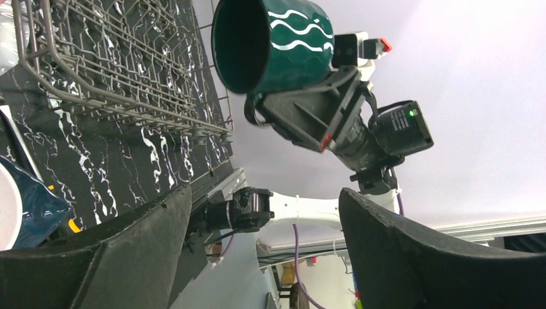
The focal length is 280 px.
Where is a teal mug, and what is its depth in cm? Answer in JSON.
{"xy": [272, 35], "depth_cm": 20.3}
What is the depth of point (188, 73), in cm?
68.3
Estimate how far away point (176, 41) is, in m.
0.647
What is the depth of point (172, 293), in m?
0.466
